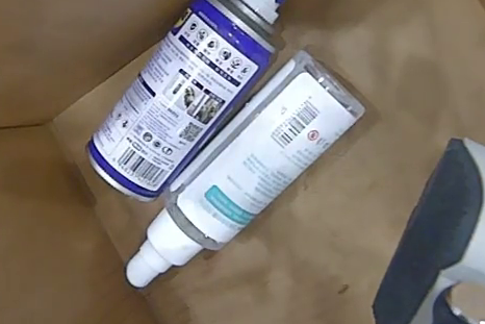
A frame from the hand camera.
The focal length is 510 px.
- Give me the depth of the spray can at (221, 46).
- 8.4 in
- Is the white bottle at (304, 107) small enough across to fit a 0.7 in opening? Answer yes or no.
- No
